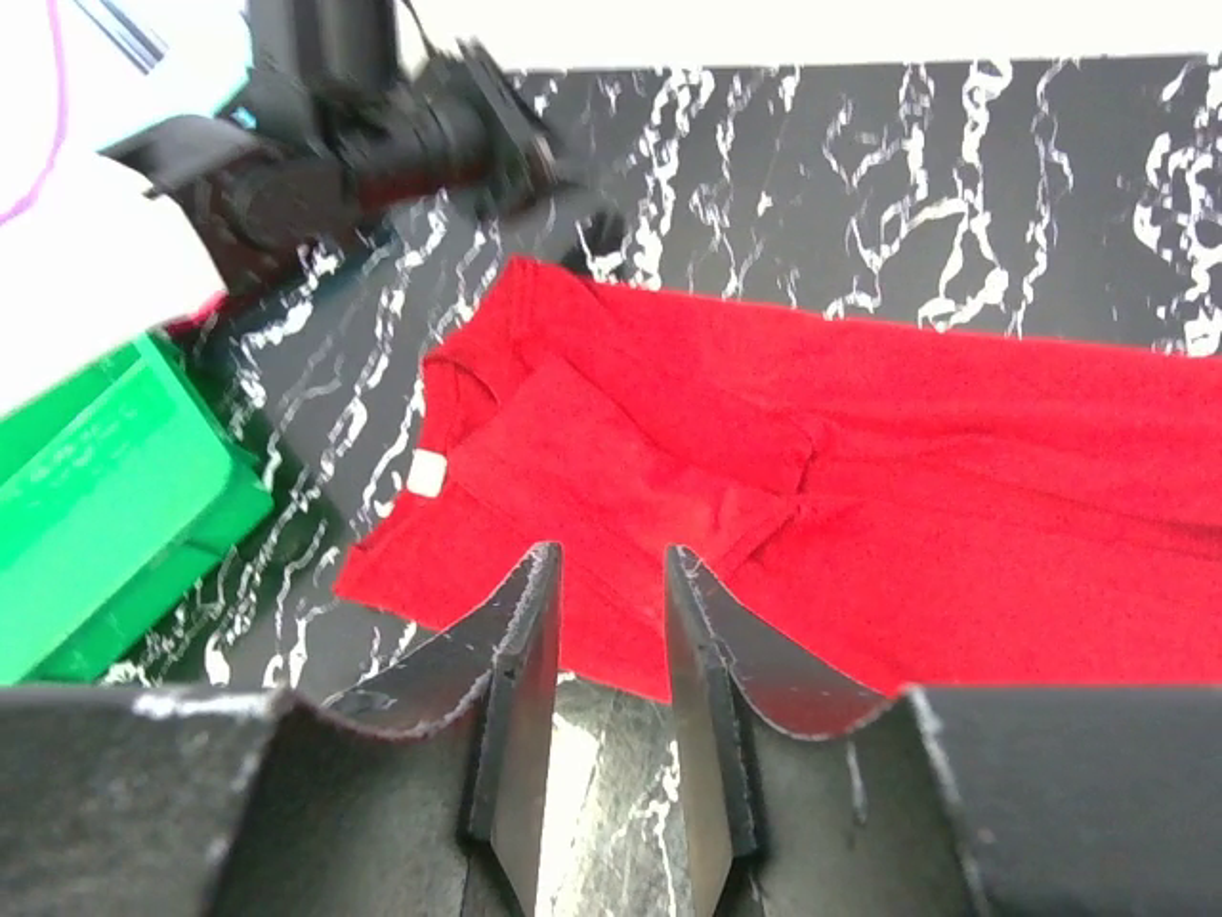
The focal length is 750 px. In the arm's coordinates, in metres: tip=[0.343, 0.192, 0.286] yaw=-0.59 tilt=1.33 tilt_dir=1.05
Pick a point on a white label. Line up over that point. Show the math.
White label: at (424, 472)
Going straight down, the gripper lands at: (769, 724)
Error right in the picture ≈ -0.209 m
Error up in the picture ≈ 0.167 m
Picture right, in the arm's axes = (cos(yaw), sin(yaw)) = (cos(-0.59), sin(-0.59)) = (0.831, -0.556)
Picture up, in the arm's axes = (-sin(yaw), cos(yaw)) = (0.556, 0.831)
Move = error right × picture right + error up × picture up = -0.209 × (0.831, -0.556) + 0.167 × (0.556, 0.831) = (-0.081, 0.255) m
Target = tip + move = (0.343, 0.192) + (-0.081, 0.255) = (0.262, 0.447) m
Distance to move = √((-0.081)² + 0.255²) = 0.268 m
Lined up before the move (within 0.02 m)? 0.268 ≥ 0.02, so no
